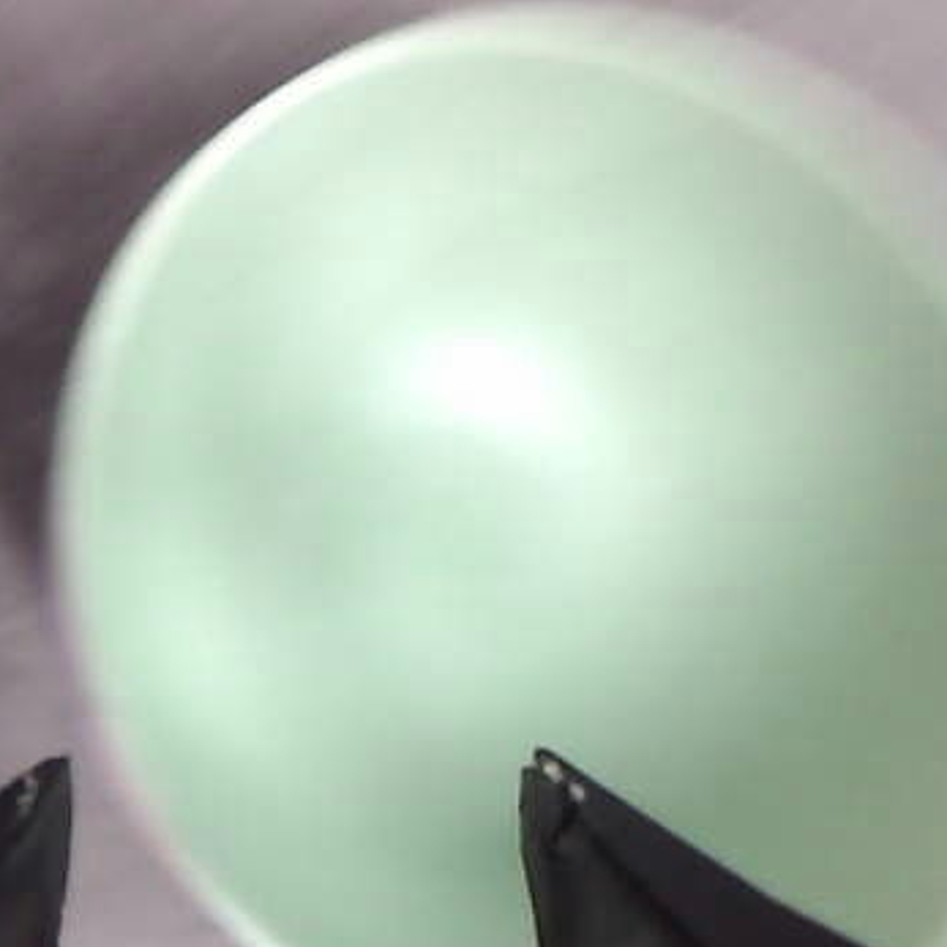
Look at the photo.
In the wrist camera view, aligning the jaws with the green bowl at pixel [555, 386] takes a move of 2 inches to the right and 1 inch up.
To be level with the green bowl at pixel [555, 386], the gripper must still advance 5 inches.
